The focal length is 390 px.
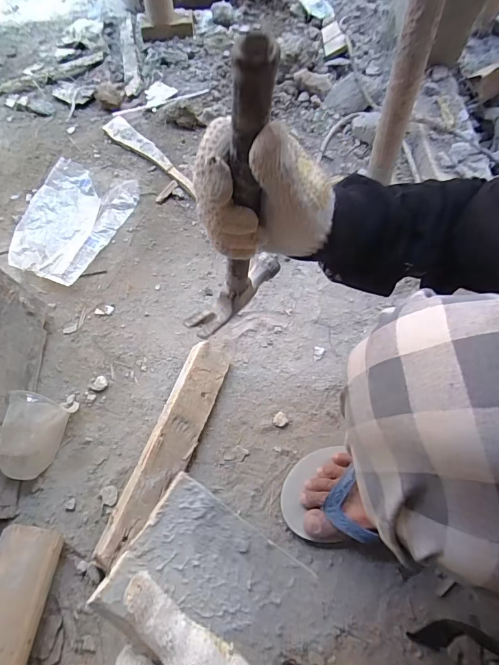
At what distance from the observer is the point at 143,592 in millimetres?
255

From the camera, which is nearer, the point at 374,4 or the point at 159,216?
the point at 159,216

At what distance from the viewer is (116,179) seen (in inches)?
29.81

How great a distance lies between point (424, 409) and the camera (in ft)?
0.579

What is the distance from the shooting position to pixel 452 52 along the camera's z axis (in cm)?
74.6

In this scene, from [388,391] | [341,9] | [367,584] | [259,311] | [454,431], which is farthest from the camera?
[341,9]

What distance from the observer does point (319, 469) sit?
0.522 meters

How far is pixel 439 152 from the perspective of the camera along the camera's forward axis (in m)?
0.695

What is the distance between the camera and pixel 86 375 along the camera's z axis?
58.9cm

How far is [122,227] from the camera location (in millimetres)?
706

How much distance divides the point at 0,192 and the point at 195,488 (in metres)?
0.754

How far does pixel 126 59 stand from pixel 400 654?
1.197 m

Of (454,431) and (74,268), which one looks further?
(74,268)

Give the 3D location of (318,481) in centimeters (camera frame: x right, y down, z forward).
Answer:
(8.4, 18.4, 51.2)

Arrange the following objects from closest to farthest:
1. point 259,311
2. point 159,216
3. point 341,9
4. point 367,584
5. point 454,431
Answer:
point 454,431 → point 367,584 → point 259,311 → point 159,216 → point 341,9

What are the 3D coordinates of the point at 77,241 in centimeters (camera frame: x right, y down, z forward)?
(-31.0, -16.4, 68.0)

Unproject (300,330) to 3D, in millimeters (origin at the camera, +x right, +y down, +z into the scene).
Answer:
(78, -4, 627)

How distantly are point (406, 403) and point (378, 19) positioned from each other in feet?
3.658

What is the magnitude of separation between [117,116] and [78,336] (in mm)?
514

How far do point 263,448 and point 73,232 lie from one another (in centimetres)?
50.4

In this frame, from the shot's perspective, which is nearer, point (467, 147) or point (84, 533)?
point (84, 533)

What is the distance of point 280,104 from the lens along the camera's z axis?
82.7 cm

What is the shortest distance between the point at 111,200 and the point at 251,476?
0.539 metres
